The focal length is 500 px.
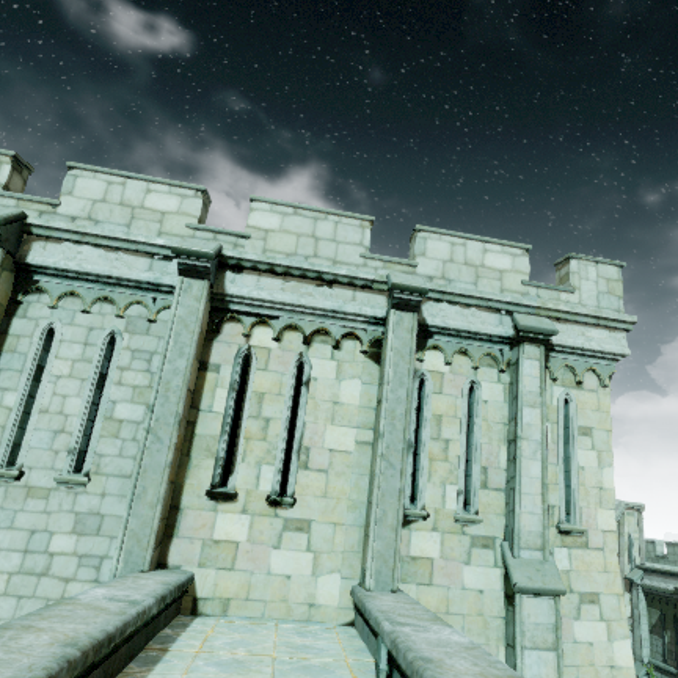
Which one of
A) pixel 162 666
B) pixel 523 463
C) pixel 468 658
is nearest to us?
pixel 468 658

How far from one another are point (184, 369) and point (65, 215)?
3624 millimetres

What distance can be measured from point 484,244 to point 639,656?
86.3ft

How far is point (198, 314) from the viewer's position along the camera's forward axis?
855 centimetres

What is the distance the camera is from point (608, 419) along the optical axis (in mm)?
9268

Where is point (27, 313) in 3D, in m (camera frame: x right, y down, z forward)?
(-5.14, -0.41, 8.90)

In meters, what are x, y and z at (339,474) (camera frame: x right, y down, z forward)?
(0.05, 2.33, 8.51)

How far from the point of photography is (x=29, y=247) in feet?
29.7

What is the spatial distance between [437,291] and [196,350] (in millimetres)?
4419

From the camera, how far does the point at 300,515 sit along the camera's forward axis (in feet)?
27.0

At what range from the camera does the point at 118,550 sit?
7.32 meters

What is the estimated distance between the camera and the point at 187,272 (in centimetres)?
869

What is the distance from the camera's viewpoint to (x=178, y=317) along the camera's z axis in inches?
336

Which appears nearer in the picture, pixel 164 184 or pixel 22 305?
pixel 22 305

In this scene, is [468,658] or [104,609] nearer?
[468,658]

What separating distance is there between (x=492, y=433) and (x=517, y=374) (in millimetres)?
1306

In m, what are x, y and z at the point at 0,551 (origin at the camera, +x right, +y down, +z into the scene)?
(-4.90, 3.13, 7.67)

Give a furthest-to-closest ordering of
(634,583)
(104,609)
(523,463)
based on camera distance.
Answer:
(634,583) → (523,463) → (104,609)

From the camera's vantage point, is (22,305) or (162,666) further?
(22,305)

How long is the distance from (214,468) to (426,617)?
4185 millimetres

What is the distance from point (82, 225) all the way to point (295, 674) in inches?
306

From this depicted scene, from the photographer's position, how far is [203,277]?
8.71 meters

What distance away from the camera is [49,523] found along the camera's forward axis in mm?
7884
